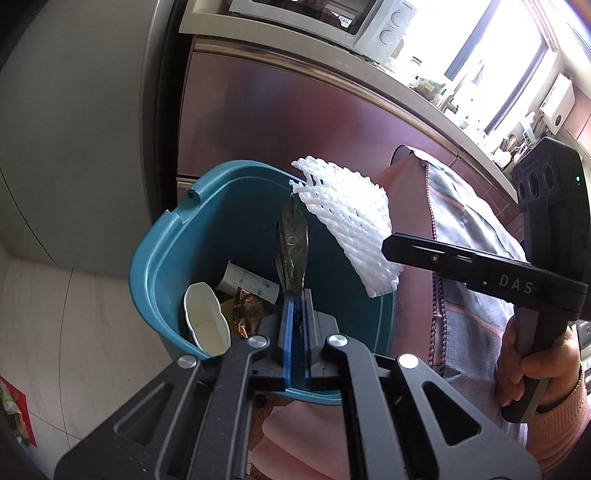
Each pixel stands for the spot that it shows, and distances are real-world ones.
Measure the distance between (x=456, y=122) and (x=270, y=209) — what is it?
1.337 metres

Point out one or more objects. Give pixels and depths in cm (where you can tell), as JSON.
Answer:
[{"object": "brown foil wrapper", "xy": [291, 251], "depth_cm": 13.5}, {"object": "teal bin", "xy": [177, 243], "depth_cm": 15.8}, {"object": "crushed paper cup", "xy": [207, 321], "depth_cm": 21.1}, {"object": "gold wrapper", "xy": [243, 310], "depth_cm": 25.6}, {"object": "microwave", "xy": [332, 18]}]

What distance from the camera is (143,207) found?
1.339ft

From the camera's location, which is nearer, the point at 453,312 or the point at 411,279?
the point at 453,312

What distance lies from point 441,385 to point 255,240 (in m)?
0.254

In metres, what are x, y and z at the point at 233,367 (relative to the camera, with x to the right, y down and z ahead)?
(-0.021, 0.043, 0.065)

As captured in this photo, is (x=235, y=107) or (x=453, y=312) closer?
(x=453, y=312)

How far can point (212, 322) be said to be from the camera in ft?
0.696

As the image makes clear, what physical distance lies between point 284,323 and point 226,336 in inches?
5.60

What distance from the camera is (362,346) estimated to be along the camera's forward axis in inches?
2.97

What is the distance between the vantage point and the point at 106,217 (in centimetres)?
39.6

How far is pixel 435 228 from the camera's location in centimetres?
18.8

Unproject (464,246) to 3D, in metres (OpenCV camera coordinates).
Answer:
(0.172, 0.008, 0.189)

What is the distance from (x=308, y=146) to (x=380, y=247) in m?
0.375

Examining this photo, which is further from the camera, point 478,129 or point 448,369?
point 478,129

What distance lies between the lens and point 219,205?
214 millimetres

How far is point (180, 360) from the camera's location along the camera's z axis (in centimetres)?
6.4

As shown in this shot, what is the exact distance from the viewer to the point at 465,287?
15.2 cm
